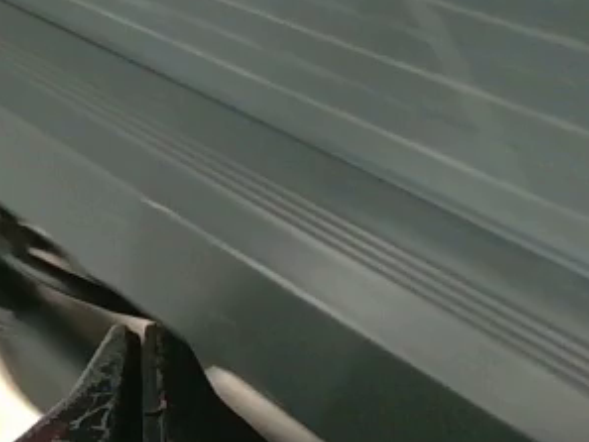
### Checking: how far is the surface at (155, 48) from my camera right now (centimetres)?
7.8 cm

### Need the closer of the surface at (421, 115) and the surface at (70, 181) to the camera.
the surface at (421, 115)

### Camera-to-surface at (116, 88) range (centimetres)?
8.0 cm

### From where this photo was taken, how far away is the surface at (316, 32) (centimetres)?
6.9 cm

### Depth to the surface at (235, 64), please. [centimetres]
7.3 cm

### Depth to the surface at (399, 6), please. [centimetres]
6.5 cm

